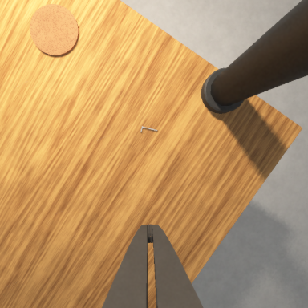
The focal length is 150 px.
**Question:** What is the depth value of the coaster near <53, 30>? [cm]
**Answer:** 29.2 cm

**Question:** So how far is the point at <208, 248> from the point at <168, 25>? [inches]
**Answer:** 49.2 in

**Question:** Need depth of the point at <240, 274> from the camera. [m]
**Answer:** 1.166 m

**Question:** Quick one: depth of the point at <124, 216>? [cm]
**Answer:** 33.8 cm

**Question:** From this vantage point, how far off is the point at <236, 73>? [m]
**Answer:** 0.220 m

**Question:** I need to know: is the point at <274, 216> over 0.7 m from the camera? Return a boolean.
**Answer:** True

